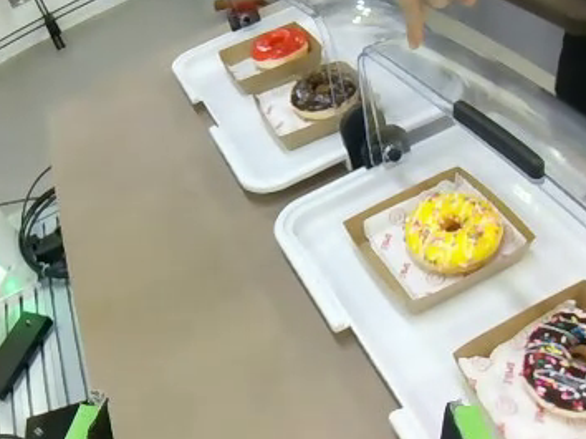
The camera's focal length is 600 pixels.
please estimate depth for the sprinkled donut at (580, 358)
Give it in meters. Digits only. 0.412
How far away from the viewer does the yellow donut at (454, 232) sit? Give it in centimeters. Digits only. 54.5
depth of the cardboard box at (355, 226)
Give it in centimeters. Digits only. 60.6
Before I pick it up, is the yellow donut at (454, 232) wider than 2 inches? Yes
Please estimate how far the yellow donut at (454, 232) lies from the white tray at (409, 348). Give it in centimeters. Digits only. 12.0
